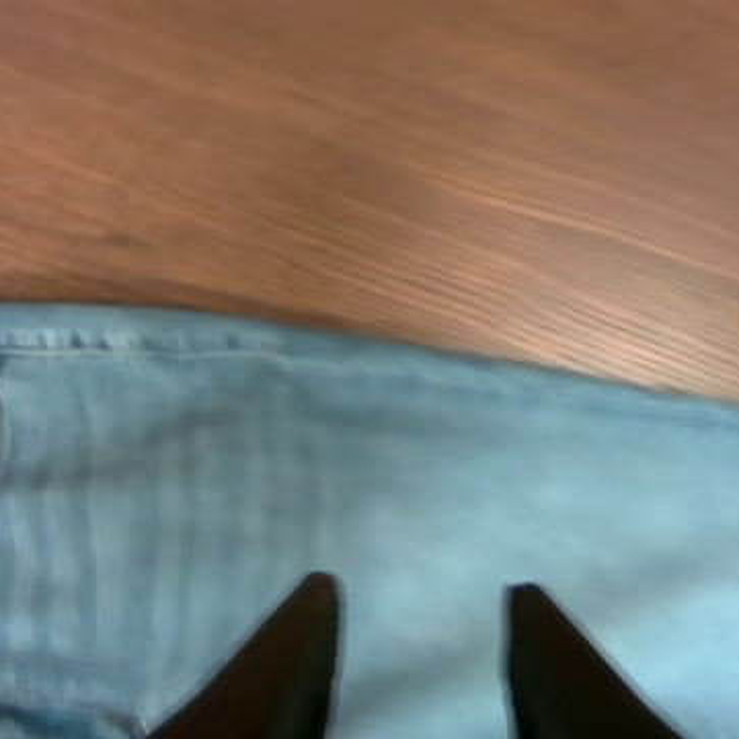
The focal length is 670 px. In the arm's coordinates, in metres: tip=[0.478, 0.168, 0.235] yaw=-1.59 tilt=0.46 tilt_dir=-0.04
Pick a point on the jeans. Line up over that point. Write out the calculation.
Jeans: pixel (70, 475)
Going straight down, the gripper lands at: (418, 442)
Offset right in the image: about -0.174 m
Offset up in the image: about -0.019 m
Image right, in the arm's axes = (cos(yaw), sin(yaw)) = (cos(-1.59), sin(-1.59)) = (-0.019, -1.000)
Image up, in the arm's axes = (-sin(yaw), cos(yaw)) = (1.000, -0.019)
Move = offset right * image right + offset up * image up = -0.174 * (-0.019, -1.000) + (-0.019) * (1.000, -0.019) = (-0.016, 0.174) m
Goal = tip + move = (0.478, 0.168) + (-0.016, 0.174) = (0.462, 0.342) m
Distance to move = sqrt((-0.016)^2 + 0.174^2) = 0.175 m
Lined up to begin with (within 0.02 m)? 0.175 >= 0.02, so no
